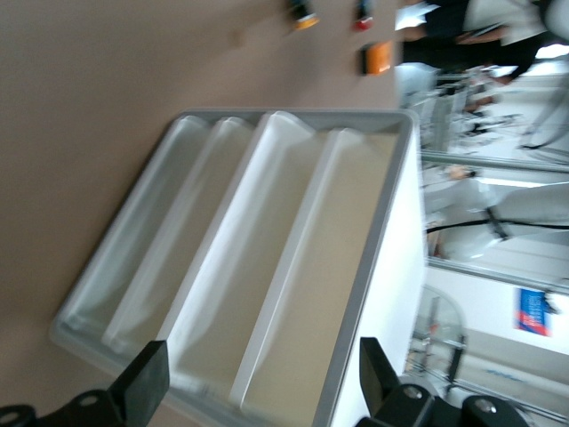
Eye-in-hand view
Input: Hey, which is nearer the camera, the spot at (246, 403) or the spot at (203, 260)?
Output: Looks like the spot at (246, 403).
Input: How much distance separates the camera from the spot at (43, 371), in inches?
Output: 13.2 in.
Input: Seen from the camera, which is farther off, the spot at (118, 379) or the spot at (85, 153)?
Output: The spot at (85, 153), I'd say.
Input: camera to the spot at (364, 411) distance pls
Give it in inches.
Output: It's about 11.1 in away.
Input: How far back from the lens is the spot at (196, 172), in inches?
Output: Estimated at 14.3 in.
